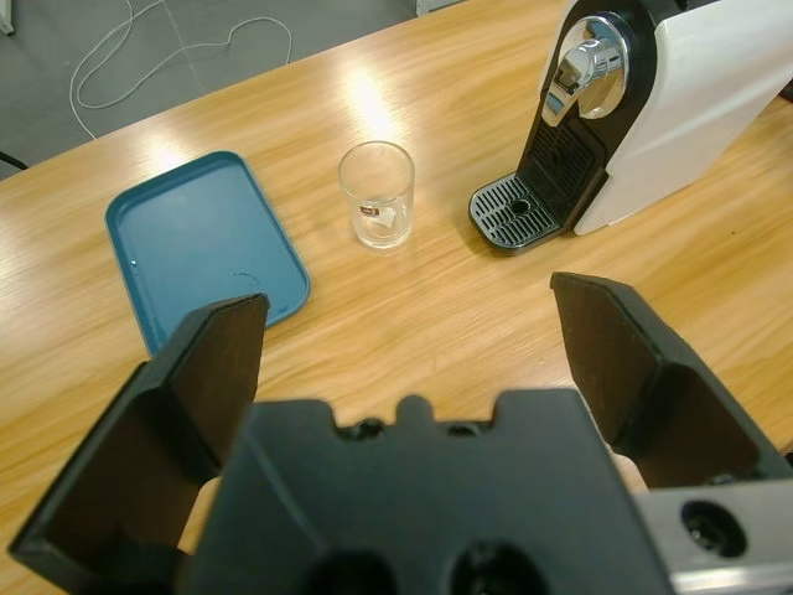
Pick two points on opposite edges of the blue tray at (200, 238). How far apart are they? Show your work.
Physical span ≈ 17.1 cm
Opposite edges: (124, 279), (279, 225)
Span in pixels = √((279 − 124)² + (279 − 225)²) = 164 px
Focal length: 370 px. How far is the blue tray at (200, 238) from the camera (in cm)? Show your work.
Distance = focal length × physical span / span in pixels = 370 × 17.1 / 164 = 38.6 cm
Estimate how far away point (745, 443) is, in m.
0.059
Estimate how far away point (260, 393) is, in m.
0.355
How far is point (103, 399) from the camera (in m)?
0.353
